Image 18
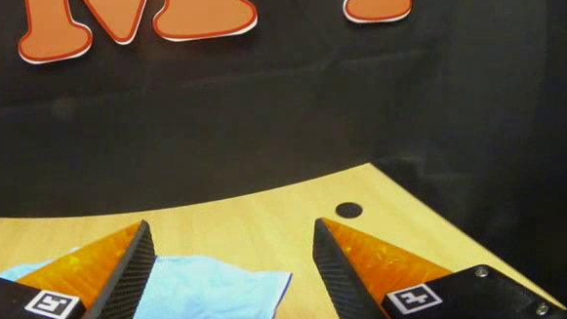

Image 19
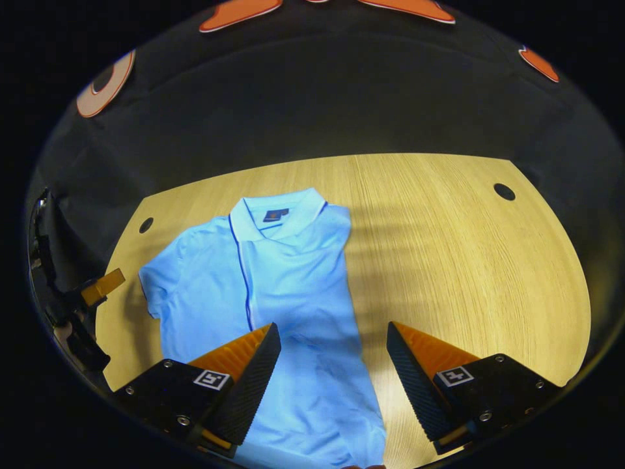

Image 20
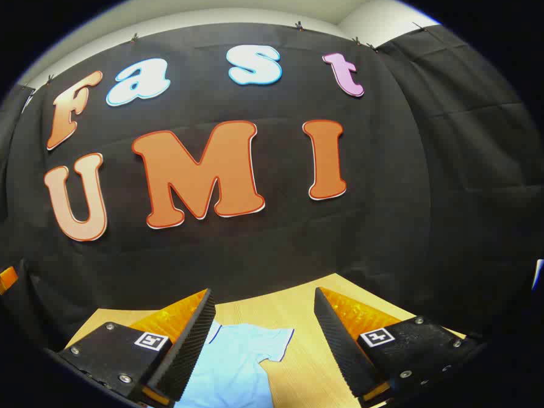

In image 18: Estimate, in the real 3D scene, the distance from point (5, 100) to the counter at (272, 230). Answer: 0.510 m
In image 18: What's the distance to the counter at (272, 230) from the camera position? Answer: 0.540 m
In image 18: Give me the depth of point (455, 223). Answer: 0.661 m
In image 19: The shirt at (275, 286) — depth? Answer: 0.257 m
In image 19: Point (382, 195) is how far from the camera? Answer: 0.336 m
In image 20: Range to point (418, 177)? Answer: 0.549 m
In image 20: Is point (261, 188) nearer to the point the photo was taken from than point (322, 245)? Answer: Yes
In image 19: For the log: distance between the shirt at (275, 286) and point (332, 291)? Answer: 0.073 m
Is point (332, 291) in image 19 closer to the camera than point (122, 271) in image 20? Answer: Yes
